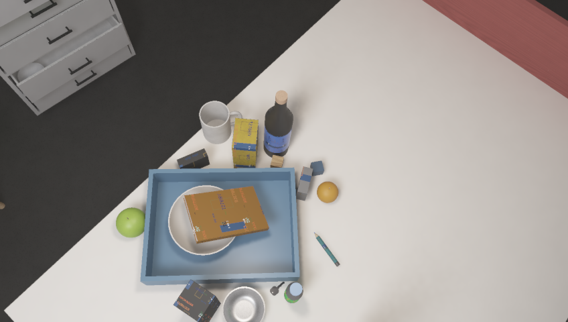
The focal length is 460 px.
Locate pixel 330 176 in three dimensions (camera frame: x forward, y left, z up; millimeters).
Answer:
(1354, -138, -47)

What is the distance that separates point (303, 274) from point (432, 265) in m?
0.364

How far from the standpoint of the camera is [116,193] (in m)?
2.159

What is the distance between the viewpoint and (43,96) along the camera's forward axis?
220.6 cm

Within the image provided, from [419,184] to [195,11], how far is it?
5.856 feet

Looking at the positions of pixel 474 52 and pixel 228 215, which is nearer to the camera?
pixel 228 215

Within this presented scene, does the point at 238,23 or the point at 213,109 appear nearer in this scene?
the point at 213,109

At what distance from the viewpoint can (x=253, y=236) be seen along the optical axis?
1.269 m

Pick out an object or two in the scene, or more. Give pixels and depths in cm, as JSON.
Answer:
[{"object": "mug", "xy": [216, 118], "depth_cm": 139.3}, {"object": "box", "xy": [245, 143], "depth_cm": 119.6}, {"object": "bowl", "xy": [243, 306], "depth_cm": 119.5}, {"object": "book", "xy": [225, 214], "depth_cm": 118.4}]

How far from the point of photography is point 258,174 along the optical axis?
1.281 m

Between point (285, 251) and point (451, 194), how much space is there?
0.527 meters

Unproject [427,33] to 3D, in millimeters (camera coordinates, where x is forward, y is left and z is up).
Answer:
(1581, -498, 440)

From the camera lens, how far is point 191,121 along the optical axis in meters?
2.329

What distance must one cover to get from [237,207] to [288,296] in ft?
0.861

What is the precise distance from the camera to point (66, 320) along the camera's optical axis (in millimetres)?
1159

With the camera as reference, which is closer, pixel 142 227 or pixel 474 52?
pixel 142 227

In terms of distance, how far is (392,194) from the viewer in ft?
4.414

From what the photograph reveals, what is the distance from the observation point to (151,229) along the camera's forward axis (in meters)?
1.210
